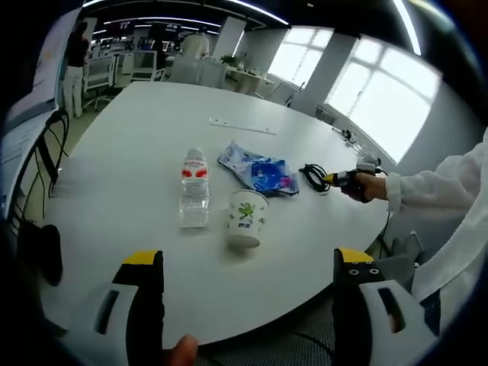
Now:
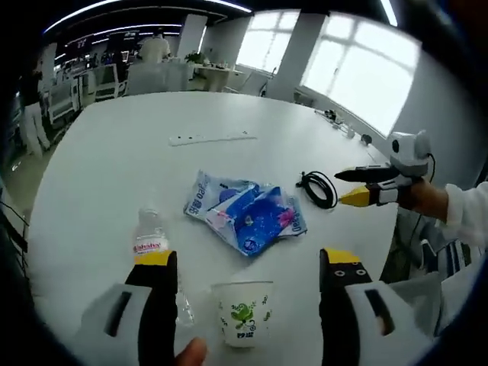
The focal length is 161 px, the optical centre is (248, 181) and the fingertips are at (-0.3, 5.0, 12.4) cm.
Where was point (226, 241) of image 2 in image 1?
[243, 181]
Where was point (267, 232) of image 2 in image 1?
[271, 185]
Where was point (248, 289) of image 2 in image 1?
[253, 196]
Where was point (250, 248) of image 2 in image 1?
[258, 188]
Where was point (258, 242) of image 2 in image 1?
[263, 187]
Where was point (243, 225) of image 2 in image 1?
[256, 175]
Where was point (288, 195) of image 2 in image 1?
[291, 173]
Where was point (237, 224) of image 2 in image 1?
[253, 171]
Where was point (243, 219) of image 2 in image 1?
[257, 171]
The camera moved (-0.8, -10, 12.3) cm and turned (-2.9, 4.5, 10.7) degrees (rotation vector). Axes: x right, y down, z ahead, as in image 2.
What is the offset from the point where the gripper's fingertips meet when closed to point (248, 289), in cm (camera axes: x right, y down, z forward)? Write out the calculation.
Same point in image 1: (253, 196)
Lens distortion: too large to triangulate
Depth by eye ≈ 14.0 cm
Right of the camera ≈ 0.0 cm
Down from the camera ≈ 11.2 cm
Offset = (right, down, depth) - fingertips = (0.0, 11.2, 14.0) - (-0.3, 5.0, 12.4) = (0.3, 6.2, 1.6) cm
If I closed now, would that point be between the fingertips? no
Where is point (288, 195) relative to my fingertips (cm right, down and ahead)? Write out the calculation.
Same point in image 1: (291, 173)
Lens distortion: small
Without the rotation = (291, 173) rotated by (2.9, -4.5, -10.7) degrees = (275, 158)
Parallax in y = 158 - 195 = -37 px
Pixels from centre = 158 - 181 = -23 px
Depth = (focal length * move down - pixels from centre * move ahead) / parallax = (161 * (-10) - (-23) * 12.3) / (-37) = (-1610 - (-282.9)) / (-37) = -1327.1 / (-37) = 35.9 cm
Right of the camera ≈ 9.1 cm
Down from the camera ≈ 3.2 cm
Offset = (right, down, depth) - fingertips = (9.1, 3.2, 35.9) - (-0.3, 5.0, 12.4) = (9.4, -1.8, 23.5) cm
If I closed now, would that point be between the fingertips? no
